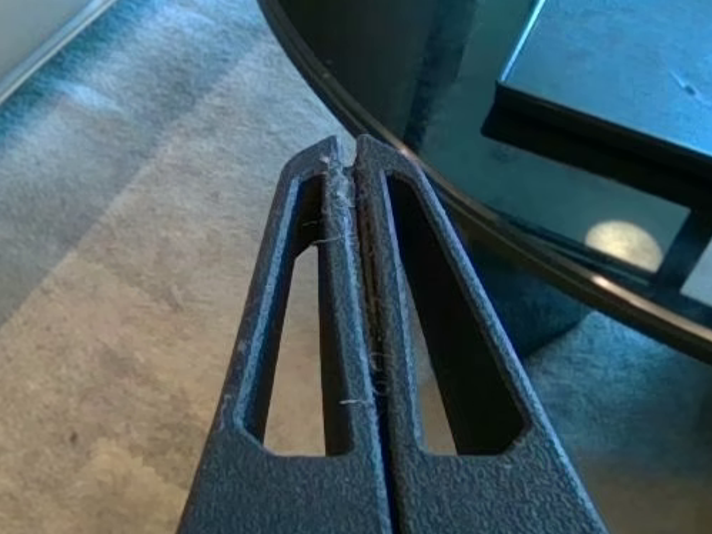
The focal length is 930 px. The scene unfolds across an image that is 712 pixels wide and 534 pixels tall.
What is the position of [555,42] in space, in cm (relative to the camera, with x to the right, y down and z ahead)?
(13.1, -14.9, 63.1)

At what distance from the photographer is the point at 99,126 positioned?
1.194 metres

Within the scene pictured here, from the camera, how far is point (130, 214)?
1.095 meters

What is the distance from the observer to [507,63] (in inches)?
24.31

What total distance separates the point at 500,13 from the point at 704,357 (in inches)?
11.28

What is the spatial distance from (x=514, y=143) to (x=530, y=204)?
0.165ft

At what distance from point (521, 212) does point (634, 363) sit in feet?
1.809

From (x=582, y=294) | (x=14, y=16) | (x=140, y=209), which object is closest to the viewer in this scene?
(x=582, y=294)

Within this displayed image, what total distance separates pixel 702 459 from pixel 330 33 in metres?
0.602

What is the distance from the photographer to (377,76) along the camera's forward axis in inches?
23.43

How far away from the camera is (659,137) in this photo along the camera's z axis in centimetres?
56.0

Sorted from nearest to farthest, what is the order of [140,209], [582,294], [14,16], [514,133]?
[582,294]
[514,133]
[14,16]
[140,209]

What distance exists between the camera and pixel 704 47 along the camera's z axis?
2.114 feet

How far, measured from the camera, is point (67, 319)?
0.982 meters

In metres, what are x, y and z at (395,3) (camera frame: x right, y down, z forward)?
(0.027, -0.183, 0.651)

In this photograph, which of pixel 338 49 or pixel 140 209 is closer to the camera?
pixel 338 49

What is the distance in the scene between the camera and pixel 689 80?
0.619 m

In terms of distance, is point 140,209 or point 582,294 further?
point 140,209

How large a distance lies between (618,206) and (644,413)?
50.0cm

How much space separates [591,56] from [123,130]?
72.7 cm

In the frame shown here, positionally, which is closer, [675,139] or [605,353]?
[675,139]

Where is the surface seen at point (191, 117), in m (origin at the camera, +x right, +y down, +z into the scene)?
(-0.219, -0.195, 1.217)

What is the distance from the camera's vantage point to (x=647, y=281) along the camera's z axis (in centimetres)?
50.7
